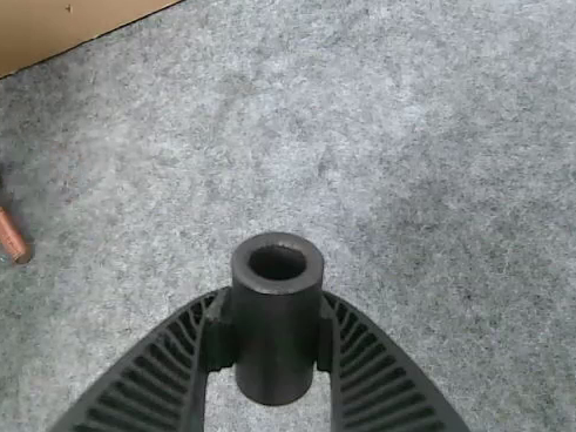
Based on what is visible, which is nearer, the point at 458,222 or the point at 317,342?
the point at 317,342

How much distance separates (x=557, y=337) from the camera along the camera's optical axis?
19.3cm

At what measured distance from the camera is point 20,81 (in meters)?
0.289

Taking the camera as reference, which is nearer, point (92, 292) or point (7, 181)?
point (92, 292)

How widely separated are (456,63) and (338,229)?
0.300 ft

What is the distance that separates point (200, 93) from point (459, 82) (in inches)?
4.77

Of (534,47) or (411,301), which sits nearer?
(411,301)

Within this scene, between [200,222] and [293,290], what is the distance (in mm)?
138

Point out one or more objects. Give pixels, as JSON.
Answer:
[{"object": "black sleeve", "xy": [276, 282]}]

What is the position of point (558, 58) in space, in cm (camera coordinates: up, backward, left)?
(6.7, -22.7, -11.5)

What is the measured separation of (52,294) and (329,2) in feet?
0.623

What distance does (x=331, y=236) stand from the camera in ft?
0.732

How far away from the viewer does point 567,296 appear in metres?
0.197

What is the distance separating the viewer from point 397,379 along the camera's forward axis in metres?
0.097

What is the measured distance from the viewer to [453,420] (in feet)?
0.286

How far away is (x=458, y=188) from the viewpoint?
0.715ft

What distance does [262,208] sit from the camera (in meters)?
0.234

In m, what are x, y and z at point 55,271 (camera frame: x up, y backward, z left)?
(-0.026, -0.246, 0.107)
